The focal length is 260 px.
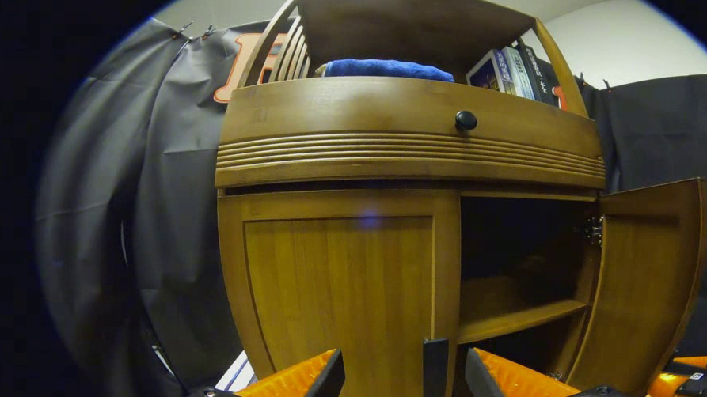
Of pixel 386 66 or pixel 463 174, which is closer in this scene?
pixel 463 174

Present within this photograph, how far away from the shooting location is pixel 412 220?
26.0 centimetres

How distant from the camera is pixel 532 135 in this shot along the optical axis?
259mm

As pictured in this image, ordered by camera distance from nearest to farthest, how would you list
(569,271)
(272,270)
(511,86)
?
(272,270), (569,271), (511,86)

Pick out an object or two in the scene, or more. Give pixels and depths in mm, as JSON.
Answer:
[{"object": "shelf", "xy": [518, 319], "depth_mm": 258}, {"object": "blue towel", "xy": [385, 69], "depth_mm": 305}, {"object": "shoe cabinet", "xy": [407, 161], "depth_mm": 255}]

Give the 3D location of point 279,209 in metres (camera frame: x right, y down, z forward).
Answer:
(-0.076, 0.010, 0.253)

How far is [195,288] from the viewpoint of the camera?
1.676 feet

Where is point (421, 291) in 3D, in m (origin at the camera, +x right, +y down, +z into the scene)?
(0.074, 0.117, 0.256)

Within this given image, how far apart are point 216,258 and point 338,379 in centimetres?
55.6

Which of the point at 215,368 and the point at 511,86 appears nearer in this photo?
the point at 511,86

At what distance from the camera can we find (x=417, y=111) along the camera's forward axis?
0.873ft

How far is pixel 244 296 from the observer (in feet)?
0.809

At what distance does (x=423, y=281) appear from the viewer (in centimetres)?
25.7

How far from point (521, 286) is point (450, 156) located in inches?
13.98

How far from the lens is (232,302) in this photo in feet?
0.806

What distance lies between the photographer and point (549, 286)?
0.341 metres

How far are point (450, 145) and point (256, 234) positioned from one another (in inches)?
9.12

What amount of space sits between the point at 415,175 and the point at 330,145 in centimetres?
9.4
